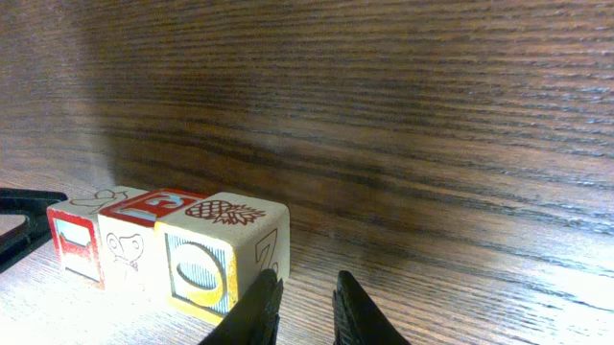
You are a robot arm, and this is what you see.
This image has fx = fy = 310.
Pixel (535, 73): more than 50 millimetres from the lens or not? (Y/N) Y
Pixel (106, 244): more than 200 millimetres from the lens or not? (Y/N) N
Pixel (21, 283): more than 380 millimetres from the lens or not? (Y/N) N
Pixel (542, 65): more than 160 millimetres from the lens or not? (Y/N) N
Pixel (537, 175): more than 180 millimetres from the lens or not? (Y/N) N
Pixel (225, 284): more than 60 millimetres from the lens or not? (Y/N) Y
